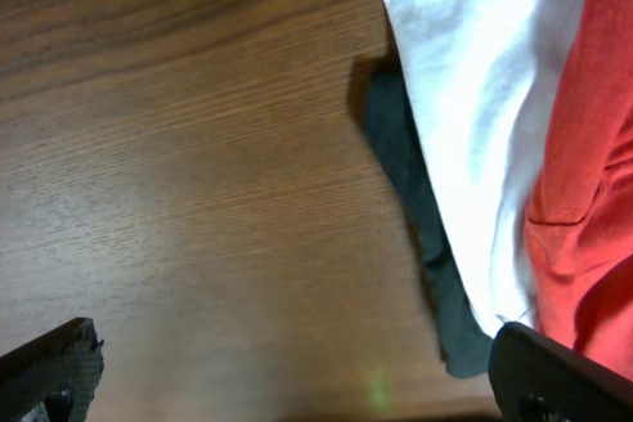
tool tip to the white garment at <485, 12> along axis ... 3 inches
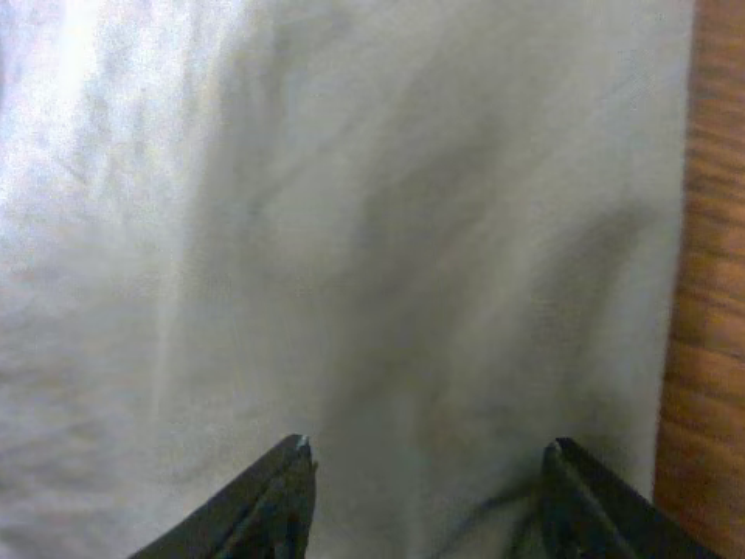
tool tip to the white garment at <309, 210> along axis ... 2 inches
